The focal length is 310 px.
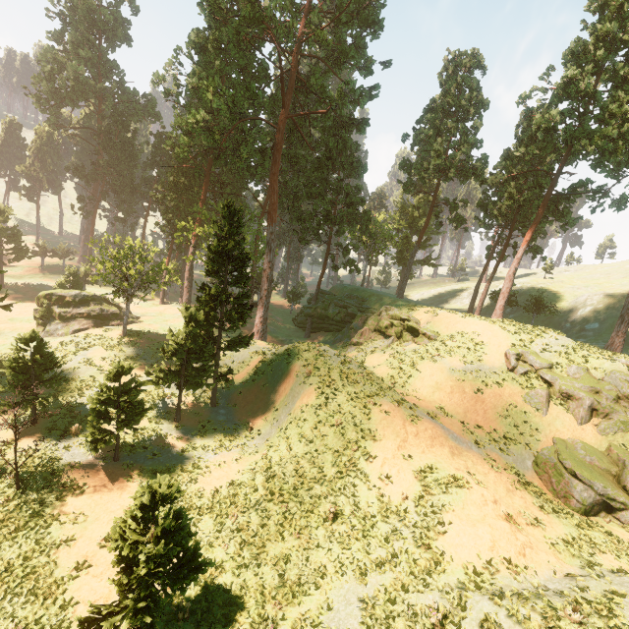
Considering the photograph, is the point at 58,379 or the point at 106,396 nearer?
the point at 106,396

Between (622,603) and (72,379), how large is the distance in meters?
32.8

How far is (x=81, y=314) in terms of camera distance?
3325cm

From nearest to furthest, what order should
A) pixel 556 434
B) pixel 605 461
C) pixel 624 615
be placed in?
pixel 624 615
pixel 605 461
pixel 556 434

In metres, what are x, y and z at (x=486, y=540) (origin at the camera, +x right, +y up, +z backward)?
(7.20, -9.41, -13.12)

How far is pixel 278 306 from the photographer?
6378 cm

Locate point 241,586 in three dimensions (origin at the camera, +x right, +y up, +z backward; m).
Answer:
(-2.89, -10.73, -12.41)

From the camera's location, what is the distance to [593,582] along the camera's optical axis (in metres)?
11.6

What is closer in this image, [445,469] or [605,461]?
[445,469]

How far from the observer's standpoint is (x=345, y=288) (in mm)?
49312

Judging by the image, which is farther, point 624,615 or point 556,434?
point 556,434

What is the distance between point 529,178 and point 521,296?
19.7 meters

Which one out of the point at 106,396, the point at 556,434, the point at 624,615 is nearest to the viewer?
the point at 624,615

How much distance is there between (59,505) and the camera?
15.1 metres

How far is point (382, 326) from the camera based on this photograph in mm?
33969

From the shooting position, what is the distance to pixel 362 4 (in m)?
34.2

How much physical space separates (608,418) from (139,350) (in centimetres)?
3811

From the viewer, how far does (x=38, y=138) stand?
2569 inches

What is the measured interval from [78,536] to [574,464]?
25509mm

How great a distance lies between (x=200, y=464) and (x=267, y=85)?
42611mm

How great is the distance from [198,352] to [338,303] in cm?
2338

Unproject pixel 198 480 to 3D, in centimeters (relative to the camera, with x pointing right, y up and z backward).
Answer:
(-682, -970, -1842)

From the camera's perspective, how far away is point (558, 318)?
40469 millimetres
